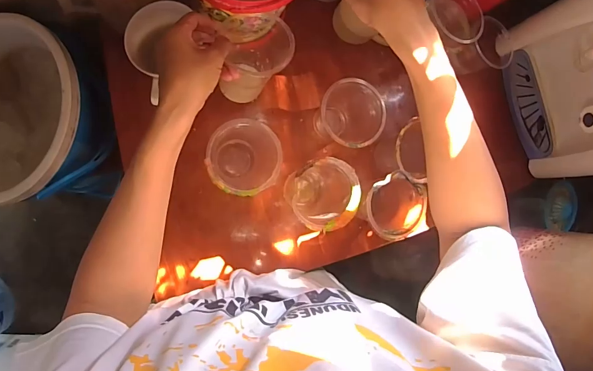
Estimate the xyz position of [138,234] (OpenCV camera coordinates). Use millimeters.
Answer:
(-138, 47, 322)

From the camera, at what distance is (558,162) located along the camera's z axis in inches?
24.50

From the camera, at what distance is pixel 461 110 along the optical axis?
31.9cm

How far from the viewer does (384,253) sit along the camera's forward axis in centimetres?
120.0

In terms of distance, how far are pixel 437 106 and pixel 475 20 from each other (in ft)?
0.985

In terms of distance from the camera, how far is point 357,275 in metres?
1.184

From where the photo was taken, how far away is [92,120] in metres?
0.596

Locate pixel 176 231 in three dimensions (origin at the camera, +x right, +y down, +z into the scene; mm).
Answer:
(-169, 69, 533)

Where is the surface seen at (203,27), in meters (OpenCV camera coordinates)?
(-0.099, -0.169, 0.381)

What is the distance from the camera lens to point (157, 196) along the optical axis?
1.104 feet

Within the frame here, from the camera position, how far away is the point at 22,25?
0.457m

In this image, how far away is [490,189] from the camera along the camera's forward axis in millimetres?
341

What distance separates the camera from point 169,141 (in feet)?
1.081
